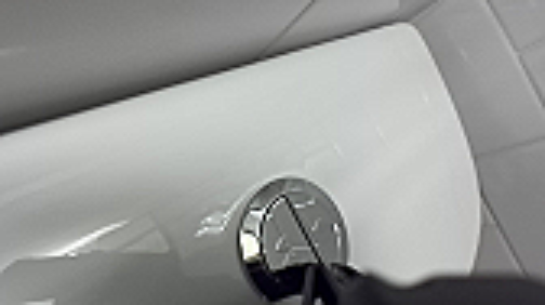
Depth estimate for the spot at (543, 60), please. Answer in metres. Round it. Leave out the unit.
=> 0.25
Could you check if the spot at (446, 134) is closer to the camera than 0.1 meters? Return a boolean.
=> false
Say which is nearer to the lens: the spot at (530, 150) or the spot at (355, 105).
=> spot at (355, 105)
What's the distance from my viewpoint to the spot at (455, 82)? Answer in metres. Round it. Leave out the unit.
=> 0.30
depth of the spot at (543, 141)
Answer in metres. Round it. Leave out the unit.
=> 0.27
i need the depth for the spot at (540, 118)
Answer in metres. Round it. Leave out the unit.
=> 0.27
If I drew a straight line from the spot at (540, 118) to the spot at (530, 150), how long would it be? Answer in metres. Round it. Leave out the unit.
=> 0.03
